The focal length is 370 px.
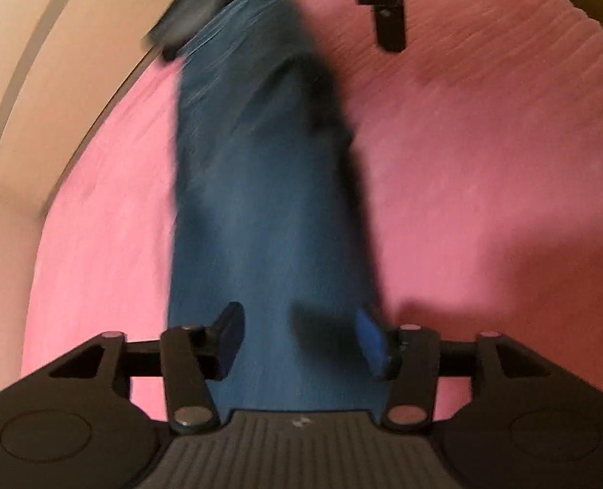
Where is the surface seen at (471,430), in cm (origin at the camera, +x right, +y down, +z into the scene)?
(3.1, 3.4, 5.6)

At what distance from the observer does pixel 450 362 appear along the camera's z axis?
0.10m

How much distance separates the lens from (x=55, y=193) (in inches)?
41.64

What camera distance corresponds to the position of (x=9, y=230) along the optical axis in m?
0.99

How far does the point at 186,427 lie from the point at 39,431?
3.0 centimetres

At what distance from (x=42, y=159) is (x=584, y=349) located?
1296 millimetres

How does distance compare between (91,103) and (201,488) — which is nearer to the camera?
(201,488)

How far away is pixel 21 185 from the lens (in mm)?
976

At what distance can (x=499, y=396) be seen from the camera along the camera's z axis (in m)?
0.06

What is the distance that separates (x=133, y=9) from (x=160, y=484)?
3.178ft

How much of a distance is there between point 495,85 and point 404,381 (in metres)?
0.20

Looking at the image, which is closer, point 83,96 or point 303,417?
point 303,417

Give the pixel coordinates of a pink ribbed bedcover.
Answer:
(503,155)

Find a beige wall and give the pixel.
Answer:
(11, 55)

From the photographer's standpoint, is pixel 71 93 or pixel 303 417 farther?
pixel 71 93

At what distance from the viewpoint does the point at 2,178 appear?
3.027 feet

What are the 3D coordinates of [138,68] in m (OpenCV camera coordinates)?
(-0.438, -0.469, 0.823)

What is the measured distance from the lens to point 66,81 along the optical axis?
77.5cm

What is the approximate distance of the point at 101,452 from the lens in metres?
0.05
